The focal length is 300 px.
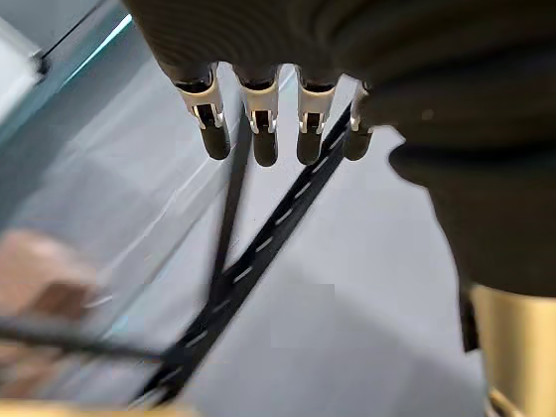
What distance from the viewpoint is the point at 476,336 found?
6.6 cm

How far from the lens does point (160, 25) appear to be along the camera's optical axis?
0.228 ft

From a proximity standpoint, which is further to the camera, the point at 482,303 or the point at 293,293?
the point at 293,293

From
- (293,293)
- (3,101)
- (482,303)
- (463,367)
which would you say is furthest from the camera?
(3,101)

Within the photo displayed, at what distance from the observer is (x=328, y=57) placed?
0.225 ft

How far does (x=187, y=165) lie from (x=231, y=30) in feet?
3.469

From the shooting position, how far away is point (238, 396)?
2.174 feet

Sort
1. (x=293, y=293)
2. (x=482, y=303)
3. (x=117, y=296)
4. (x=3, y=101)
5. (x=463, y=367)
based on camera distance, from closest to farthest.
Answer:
1. (x=482, y=303)
2. (x=463, y=367)
3. (x=293, y=293)
4. (x=117, y=296)
5. (x=3, y=101)

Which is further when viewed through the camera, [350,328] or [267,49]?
[350,328]

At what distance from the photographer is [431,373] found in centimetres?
56.5

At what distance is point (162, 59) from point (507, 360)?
0.356 ft

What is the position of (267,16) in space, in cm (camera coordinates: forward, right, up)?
(6.2, -0.2, 3.9)

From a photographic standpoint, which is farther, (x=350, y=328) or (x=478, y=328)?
(x=350, y=328)

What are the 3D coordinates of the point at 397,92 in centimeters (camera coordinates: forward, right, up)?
(5.4, 2.2, 2.1)

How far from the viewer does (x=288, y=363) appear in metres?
0.659

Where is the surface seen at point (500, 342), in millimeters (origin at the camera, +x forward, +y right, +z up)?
(60, 45, -27)

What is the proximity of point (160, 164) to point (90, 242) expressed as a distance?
0.368 metres

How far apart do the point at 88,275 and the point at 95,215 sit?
0.988 feet

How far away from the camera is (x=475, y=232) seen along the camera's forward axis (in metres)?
0.055

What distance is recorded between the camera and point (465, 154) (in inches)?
2.03

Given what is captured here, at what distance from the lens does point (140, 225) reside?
1017mm

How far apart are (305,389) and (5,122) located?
5.861 feet

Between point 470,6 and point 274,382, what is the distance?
2.410 feet
